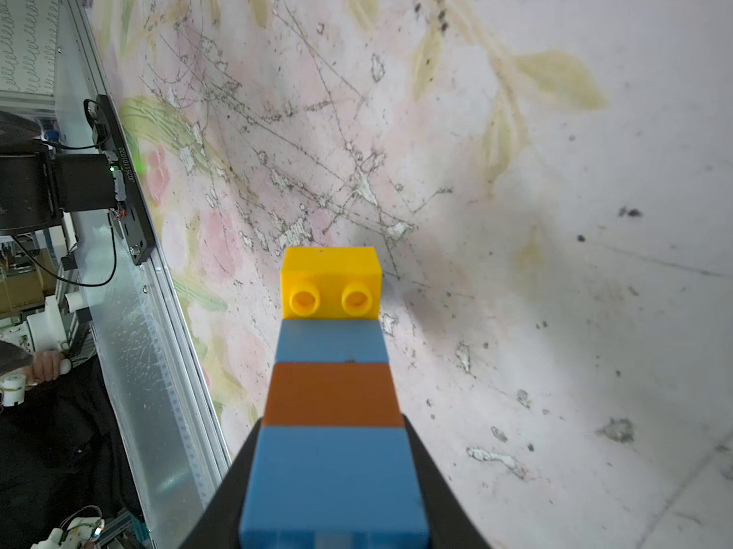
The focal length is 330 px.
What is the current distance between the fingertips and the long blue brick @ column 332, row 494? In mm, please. about 33mm
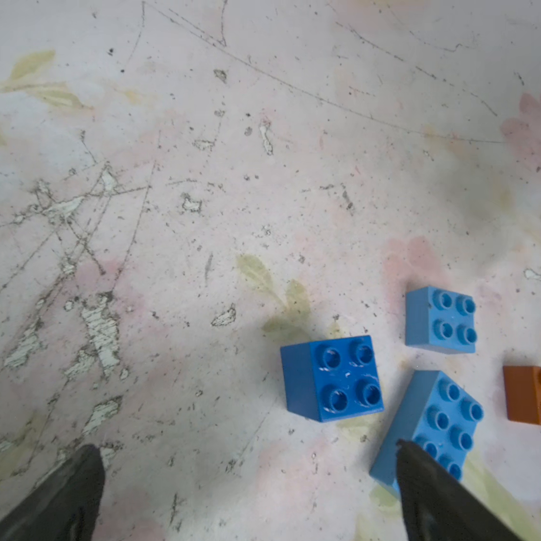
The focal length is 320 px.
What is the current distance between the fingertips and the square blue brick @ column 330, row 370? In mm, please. about 56mm
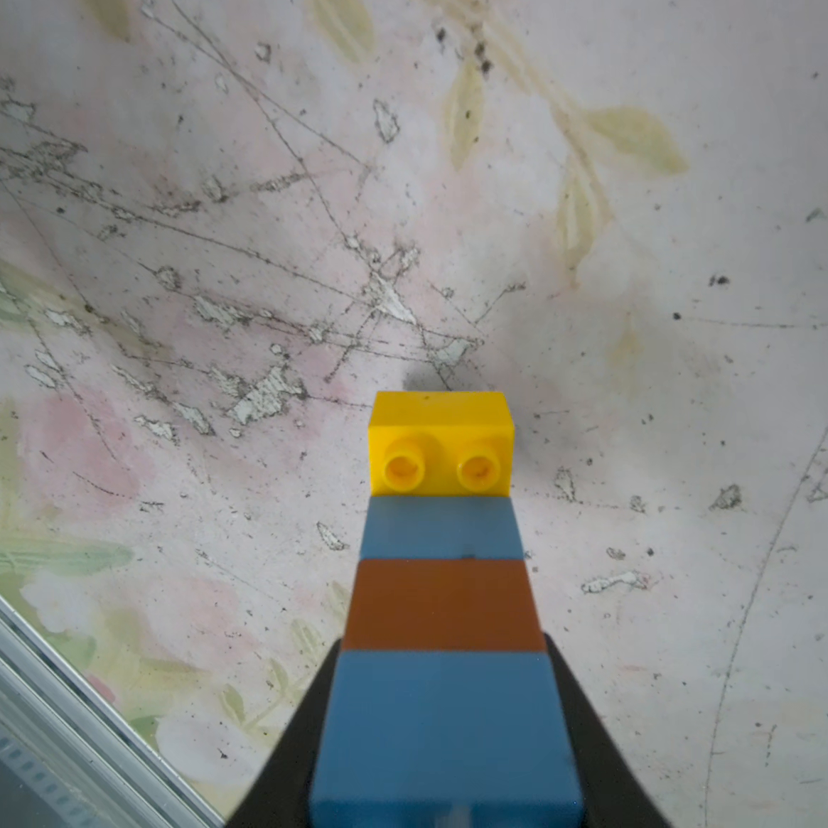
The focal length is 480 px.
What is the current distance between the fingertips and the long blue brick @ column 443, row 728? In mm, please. about 31mm
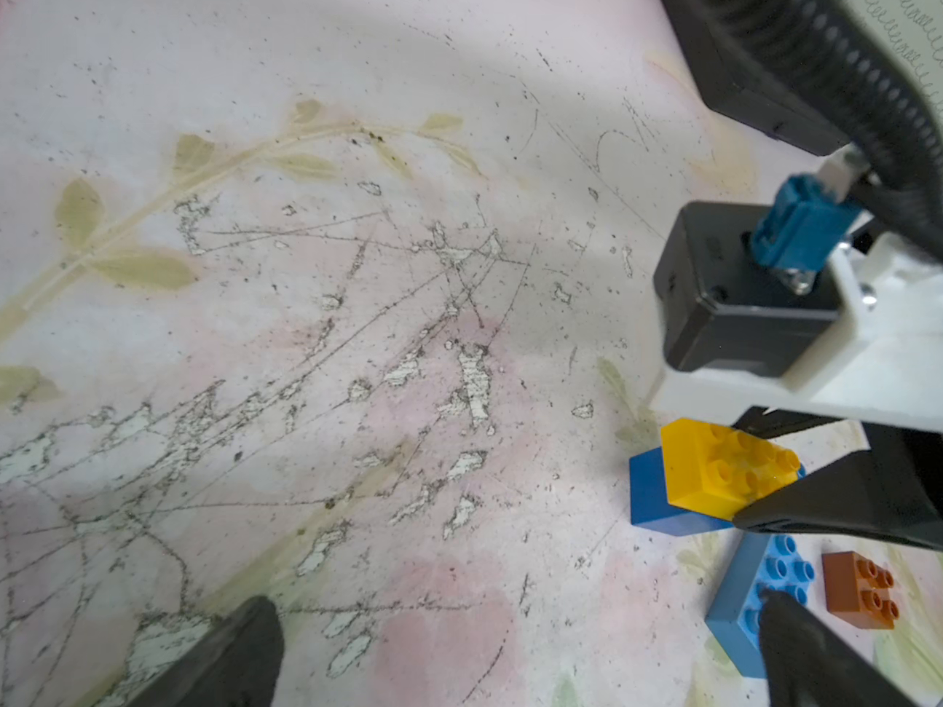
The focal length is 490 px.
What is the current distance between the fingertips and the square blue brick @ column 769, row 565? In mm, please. about 204mm
